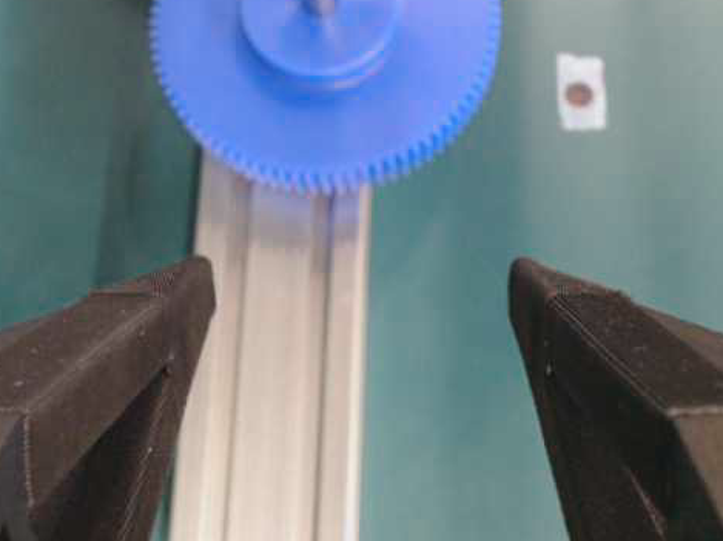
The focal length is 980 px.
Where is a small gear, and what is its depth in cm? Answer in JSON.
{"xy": [327, 10], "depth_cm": 32.5}
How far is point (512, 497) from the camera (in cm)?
34.3
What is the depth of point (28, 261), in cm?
37.3
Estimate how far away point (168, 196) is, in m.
0.38
